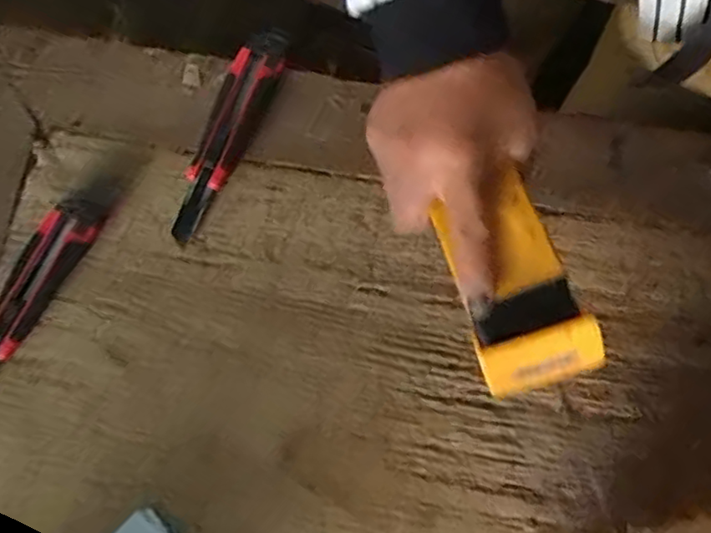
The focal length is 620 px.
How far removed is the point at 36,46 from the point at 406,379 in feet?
1.348

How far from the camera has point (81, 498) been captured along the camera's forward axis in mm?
444

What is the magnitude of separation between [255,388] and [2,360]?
0.187 m

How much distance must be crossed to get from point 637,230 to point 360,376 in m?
0.252

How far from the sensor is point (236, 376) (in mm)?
472

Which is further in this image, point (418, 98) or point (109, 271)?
point (109, 271)

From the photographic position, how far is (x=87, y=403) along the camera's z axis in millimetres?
461

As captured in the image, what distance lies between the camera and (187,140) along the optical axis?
1.682ft

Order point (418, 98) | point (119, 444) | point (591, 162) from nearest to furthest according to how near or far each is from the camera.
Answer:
1. point (418, 98)
2. point (119, 444)
3. point (591, 162)

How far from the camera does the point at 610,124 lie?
518mm

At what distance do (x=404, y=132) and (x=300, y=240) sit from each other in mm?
174

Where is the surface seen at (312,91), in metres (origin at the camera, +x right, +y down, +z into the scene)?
(-0.037, -0.147, 0.521)

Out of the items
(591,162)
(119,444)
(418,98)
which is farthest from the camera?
(591,162)

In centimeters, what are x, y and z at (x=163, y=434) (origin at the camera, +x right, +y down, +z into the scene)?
(-14.2, 12.4, 45.9)

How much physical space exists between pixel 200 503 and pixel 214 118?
295mm

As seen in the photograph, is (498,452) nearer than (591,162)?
Yes

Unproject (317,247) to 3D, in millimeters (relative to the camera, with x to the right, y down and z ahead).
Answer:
(-30, -15, 491)

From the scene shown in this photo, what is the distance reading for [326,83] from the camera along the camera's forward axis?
0.521m

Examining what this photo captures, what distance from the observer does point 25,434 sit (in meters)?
0.453

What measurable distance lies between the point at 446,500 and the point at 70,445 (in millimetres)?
278

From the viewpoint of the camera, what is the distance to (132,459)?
45.3 cm

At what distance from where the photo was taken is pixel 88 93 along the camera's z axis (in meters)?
0.514

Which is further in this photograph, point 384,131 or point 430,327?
point 430,327
